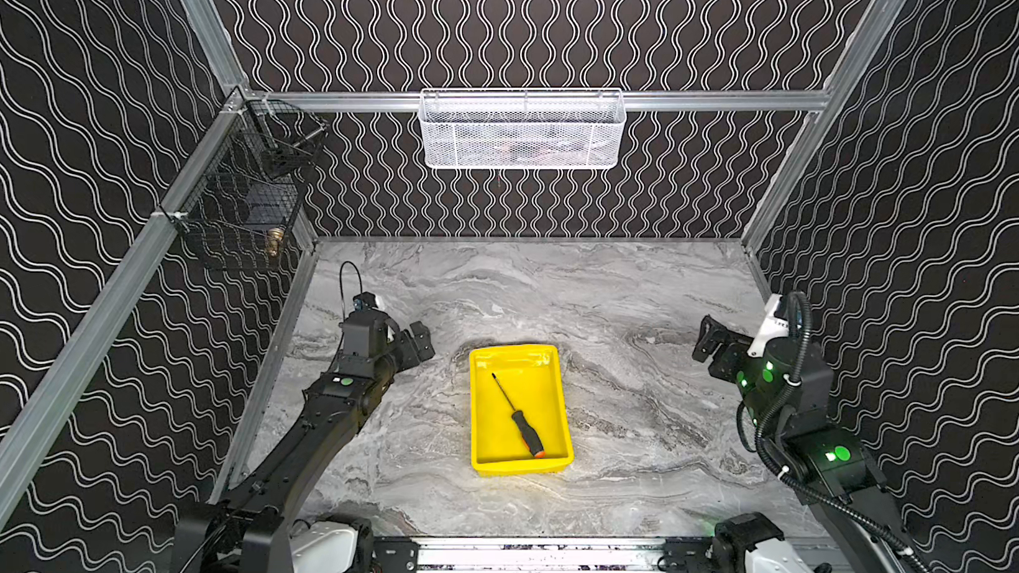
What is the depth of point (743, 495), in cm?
83.6
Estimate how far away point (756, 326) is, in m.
1.062
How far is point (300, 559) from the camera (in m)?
0.515
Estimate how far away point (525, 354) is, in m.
0.978
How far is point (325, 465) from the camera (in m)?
0.539
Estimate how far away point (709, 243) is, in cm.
122.5
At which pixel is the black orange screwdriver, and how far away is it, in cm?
(529, 437), 87.6 cm
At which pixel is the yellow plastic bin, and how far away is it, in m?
(531, 378), 0.965 m
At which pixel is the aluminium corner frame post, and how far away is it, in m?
(793, 171), 1.067 m
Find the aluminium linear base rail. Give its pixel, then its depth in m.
(445, 568), 0.768 m
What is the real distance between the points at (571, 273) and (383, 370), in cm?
60.0
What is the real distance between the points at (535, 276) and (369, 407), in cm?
62.5
